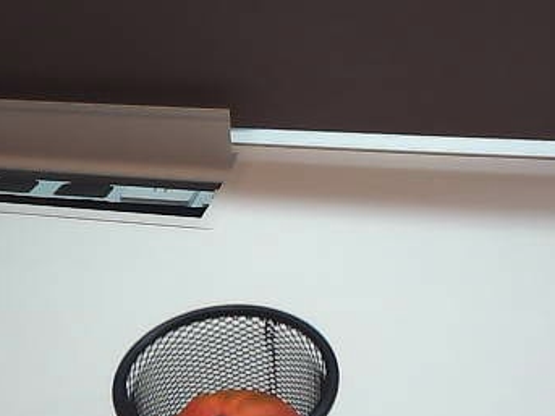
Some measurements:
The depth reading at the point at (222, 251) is 55.2cm.
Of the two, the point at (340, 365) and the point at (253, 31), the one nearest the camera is the point at (340, 365).
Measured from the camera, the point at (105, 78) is 69.9cm away.
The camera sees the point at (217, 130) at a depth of 66.0cm.
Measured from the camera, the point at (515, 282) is 50.2cm away.
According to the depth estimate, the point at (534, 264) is 51.8cm from the camera.
